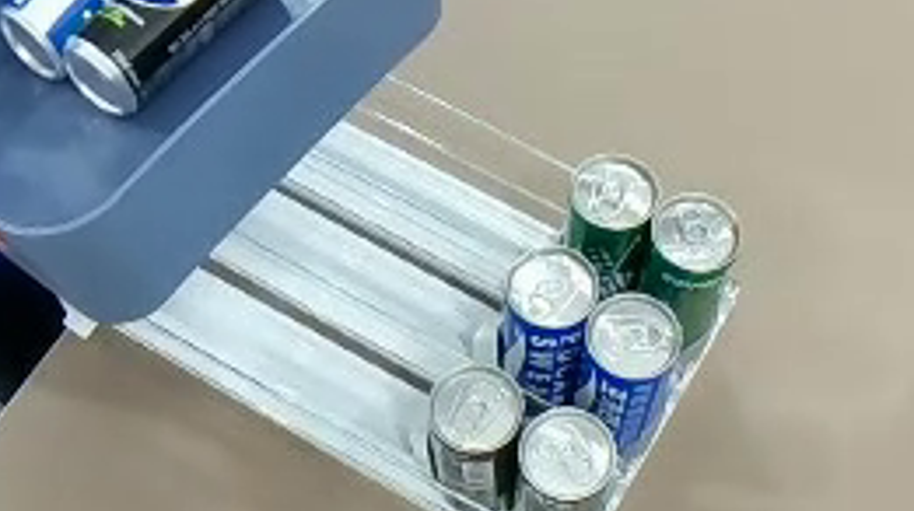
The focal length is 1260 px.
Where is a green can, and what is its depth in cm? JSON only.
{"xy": [695, 232], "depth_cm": 70.1}
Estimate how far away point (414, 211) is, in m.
0.850
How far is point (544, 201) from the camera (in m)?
0.863
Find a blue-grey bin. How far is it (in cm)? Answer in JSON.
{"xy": [113, 204], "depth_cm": 50.2}
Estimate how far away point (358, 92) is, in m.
0.625
